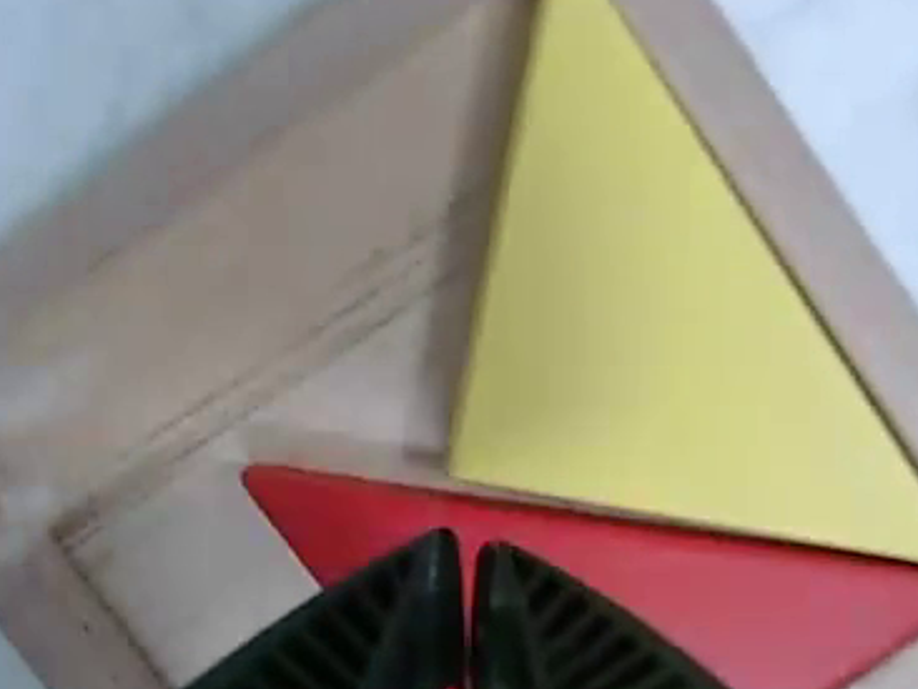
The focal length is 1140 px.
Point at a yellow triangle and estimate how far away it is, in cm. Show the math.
Position in the image: (653, 331)
Edges: (450, 457), (771, 247)
Size in the image = √((771 - 450)² + (457 - 247)²) = 384 px
Actual size ≈ 5.5 cm
Distance = focal length × actual size / size in the image = 1140 × 5.5 / 384 = 16.3 cm
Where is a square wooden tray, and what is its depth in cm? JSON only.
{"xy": [851, 306], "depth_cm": 16.7}
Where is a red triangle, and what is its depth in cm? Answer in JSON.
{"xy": [741, 605], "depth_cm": 16.8}
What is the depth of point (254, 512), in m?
0.169
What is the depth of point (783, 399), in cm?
16.4
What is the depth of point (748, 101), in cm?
16.5
